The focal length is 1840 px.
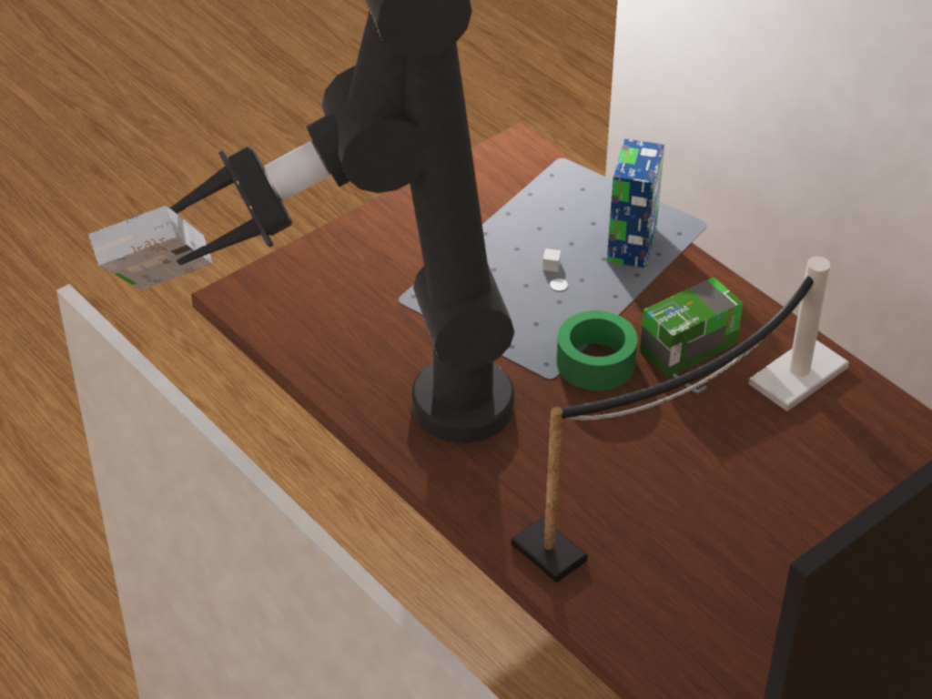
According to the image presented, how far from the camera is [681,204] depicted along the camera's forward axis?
3065mm

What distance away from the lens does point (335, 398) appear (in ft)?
8.166

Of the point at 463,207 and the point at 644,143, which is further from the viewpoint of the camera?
the point at 644,143

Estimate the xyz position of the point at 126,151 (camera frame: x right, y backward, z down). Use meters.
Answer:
(-0.779, -4.237, -0.455)

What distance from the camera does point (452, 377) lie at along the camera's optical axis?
238.3 cm

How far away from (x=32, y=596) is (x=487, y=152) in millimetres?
1186

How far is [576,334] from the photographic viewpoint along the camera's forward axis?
99.91 inches

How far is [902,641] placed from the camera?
203.0 cm

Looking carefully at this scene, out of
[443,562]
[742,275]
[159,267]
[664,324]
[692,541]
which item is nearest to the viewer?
[159,267]

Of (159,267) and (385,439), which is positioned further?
(385,439)

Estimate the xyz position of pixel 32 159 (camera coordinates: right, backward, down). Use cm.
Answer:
(-99.1, -421.5, -43.4)

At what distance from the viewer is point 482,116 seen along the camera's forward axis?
14.227 ft

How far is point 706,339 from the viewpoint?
8.255 ft

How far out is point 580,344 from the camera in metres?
2.558

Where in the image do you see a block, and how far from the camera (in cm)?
(552, 260), 265.9 cm

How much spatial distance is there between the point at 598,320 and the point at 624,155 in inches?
9.93

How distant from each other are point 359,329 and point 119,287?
1445mm

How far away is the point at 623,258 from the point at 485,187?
0.267 metres
